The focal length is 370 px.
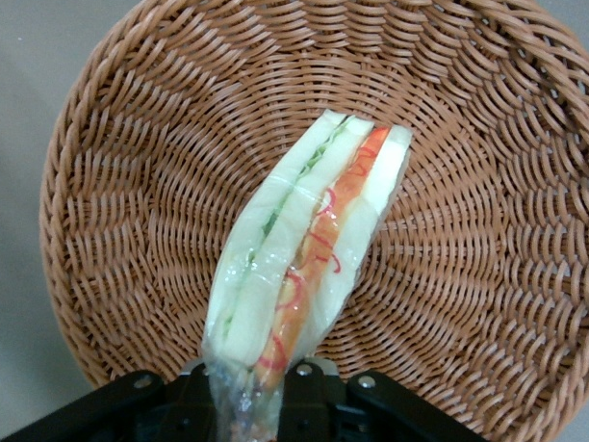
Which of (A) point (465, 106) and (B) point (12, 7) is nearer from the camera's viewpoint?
(A) point (465, 106)

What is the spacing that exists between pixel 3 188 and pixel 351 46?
0.25m

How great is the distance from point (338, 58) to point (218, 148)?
0.280ft

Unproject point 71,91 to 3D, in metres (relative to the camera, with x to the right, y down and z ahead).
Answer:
(-0.113, -0.065, 0.188)

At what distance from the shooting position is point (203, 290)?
9.33 inches

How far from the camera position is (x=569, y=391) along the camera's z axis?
6.83 inches

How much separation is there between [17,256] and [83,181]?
11.7cm

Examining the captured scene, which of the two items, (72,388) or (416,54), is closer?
(416,54)

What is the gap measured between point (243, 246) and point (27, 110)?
0.703ft

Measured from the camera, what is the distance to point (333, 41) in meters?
0.20

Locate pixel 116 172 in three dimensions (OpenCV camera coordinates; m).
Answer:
(-0.103, -0.028, 0.215)

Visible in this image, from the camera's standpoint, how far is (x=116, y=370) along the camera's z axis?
0.712 feet

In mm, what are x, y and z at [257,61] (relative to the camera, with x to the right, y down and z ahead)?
(-21, -91, 211)

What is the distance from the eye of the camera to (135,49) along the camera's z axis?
0.18m

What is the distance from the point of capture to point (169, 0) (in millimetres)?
170

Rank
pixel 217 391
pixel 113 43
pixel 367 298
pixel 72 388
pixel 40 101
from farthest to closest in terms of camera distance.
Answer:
pixel 72 388 > pixel 40 101 > pixel 367 298 > pixel 113 43 > pixel 217 391

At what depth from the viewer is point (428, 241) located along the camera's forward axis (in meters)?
0.21

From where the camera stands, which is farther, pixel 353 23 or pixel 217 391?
pixel 353 23

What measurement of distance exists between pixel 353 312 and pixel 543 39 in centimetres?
16.6

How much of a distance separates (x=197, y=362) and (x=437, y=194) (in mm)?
153

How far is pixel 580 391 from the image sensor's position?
17.4 cm

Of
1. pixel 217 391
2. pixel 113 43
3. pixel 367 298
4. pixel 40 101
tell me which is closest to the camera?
pixel 217 391

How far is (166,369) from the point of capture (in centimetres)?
23.3
